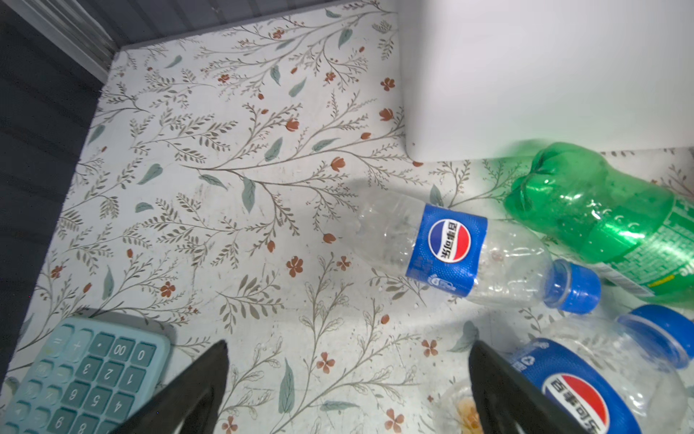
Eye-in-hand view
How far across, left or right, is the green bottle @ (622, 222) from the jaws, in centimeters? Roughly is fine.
17 right
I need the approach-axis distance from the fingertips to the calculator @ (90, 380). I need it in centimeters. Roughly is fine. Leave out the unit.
6
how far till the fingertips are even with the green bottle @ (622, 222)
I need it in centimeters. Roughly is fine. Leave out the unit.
7
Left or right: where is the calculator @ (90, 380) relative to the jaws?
left
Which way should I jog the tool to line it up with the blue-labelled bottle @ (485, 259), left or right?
right
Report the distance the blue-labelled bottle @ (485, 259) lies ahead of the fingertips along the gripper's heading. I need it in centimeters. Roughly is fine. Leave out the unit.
6
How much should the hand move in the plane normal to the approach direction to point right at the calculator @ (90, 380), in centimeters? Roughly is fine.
21 left, 11 down
